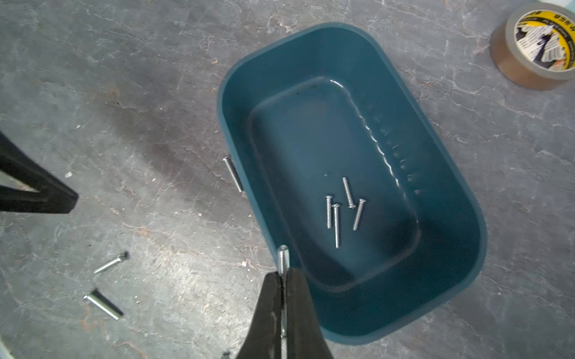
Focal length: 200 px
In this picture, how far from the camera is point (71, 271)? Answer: ~0.223m.
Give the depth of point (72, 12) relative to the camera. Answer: ~0.295m.
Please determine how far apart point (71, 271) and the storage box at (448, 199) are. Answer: ~0.394m.
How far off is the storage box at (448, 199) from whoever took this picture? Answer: ~0.180m.
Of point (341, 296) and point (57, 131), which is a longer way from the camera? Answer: Point (57, 131).
